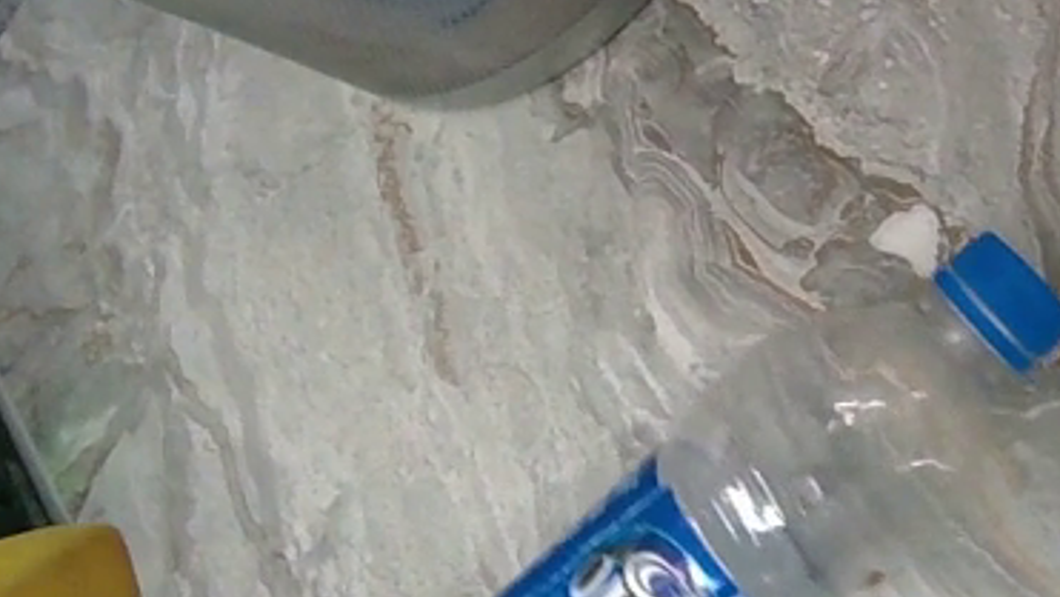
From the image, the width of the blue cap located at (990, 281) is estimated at 2 cm.
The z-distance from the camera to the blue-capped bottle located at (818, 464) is 28 cm.
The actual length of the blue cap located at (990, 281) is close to 3 cm.
